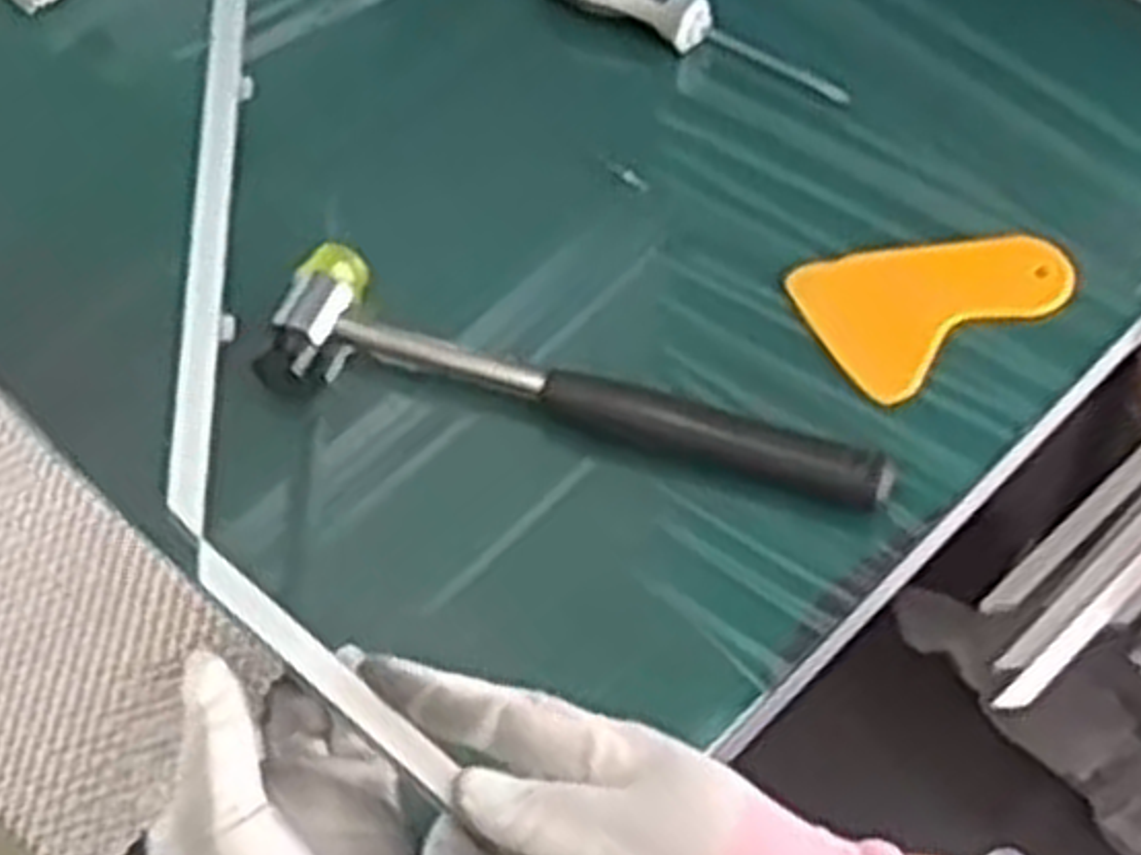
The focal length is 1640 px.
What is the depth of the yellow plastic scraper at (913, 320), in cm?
65.2
